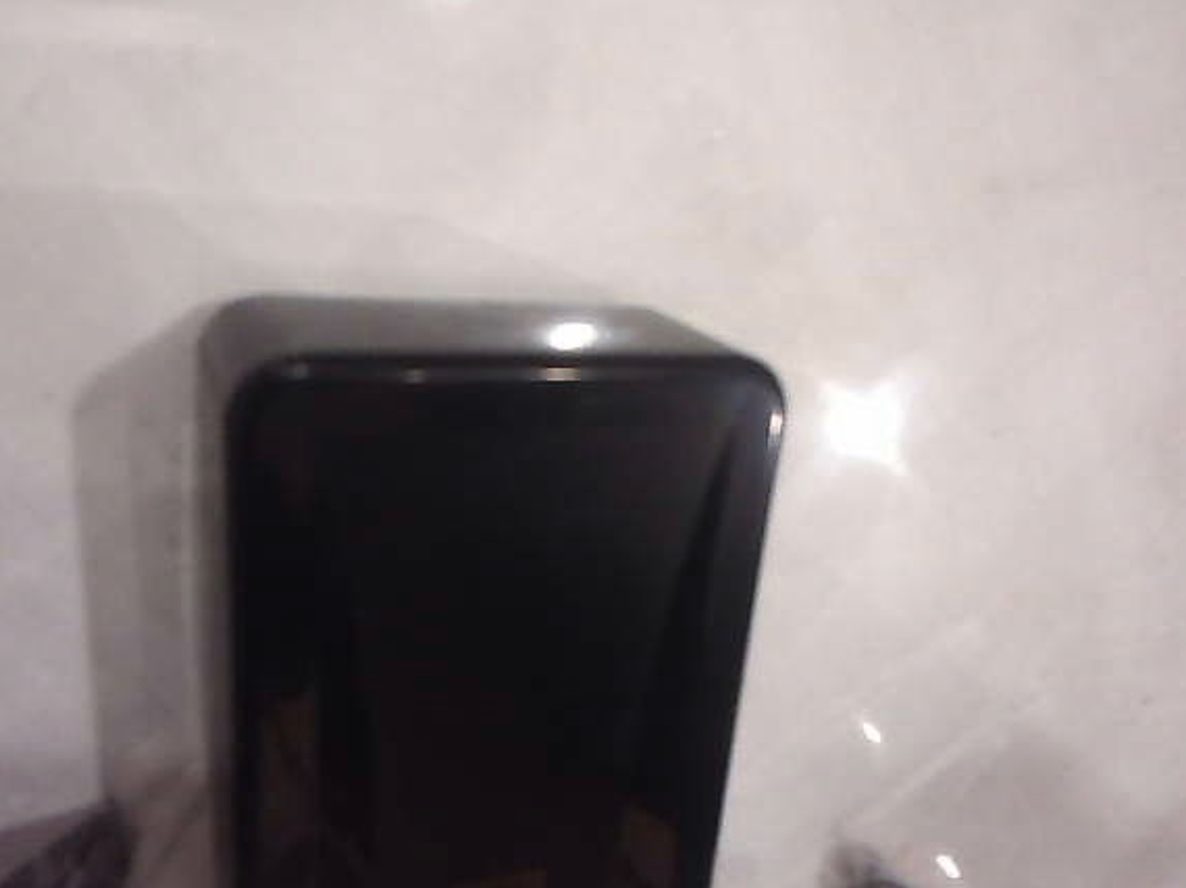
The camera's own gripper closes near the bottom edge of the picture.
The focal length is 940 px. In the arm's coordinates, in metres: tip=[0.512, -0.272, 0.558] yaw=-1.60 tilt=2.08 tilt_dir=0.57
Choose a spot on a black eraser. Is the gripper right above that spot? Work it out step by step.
Black eraser: at (500, 645)
Going straight down, the gripper lands at: (472, 856)
Offset right in the picture ≈ -0.012 m, ignoring height (the point only appears right of the landing spot because of the viewpoint)
Offset up in the picture ≈ -0.012 m, ignoring height (the point only appears above the landing spot because of the viewpoint)
Picture right, in the arm's axes = (cos(yaw), sin(yaw)) = (cos(-1.60), sin(-1.60)) = (-0.029, -1.000)
Picture up, in the arm's axes = (-sin(yaw), cos(yaw)) = (1.000, -0.029)
Move = offset right * picture right + offset up * picture up = -0.012 * (-0.029, -1.000) + (-0.012) * (1.000, -0.029) = (-0.012, 0.012) m
New position = tip + move = (0.512, -0.272) + (-0.012, 0.012) = (0.500, -0.260) m
Length of the move = sqrt((-0.012)^2 + 0.012^2) = 0.017 m
Lined up (within 0.02 m)? 0.017 < 0.02, so yes
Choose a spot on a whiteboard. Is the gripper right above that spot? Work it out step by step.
Whiteboard: at (962, 227)
Going straight down, the gripper lands at: (472, 856)
Offset right in the picture ≈ -0.012 m, ignoring height (the point only appears right of the landing spot because of the viewpoint)
Offset up in the picture ≈ 0.006 m
Picture right, in the arm's axes = (cos(yaw), sin(yaw)) = (cos(-1.60), sin(-1.60)) = (-0.029, -1.000)
Picture up, in the arm's axes = (-sin(yaw), cos(yaw)) = (1.000, -0.029)
Move = offset right * picture right + offset up * picture up = -0.012 * (-0.029, -1.000) + 0.006 * (1.000, -0.029) = (0.006, 0.012) m
New position = tip + move = (0.512, -0.272) + (0.006, 0.012) = (0.518, -0.260) m
Length of the move = sqrt(0.006^2 + 0.012^2) = 0.013 m
Lined up (within 0.02 m)? 0.013 < 0.02, so yes
